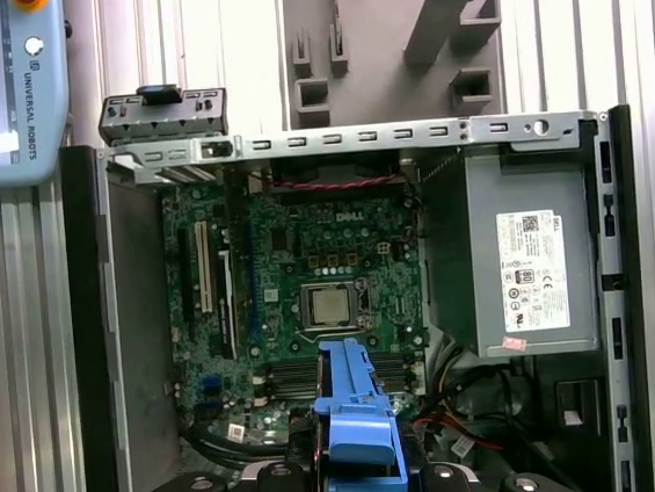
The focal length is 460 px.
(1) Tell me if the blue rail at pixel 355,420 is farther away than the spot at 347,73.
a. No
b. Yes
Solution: a
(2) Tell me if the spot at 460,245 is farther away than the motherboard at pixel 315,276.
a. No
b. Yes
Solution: a
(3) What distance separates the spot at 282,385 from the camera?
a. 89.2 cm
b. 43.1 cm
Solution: b
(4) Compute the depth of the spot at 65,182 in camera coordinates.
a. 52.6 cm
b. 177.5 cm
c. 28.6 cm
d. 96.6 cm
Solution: c
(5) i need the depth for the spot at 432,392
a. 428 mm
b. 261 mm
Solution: a
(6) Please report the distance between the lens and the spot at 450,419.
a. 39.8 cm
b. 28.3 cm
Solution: a
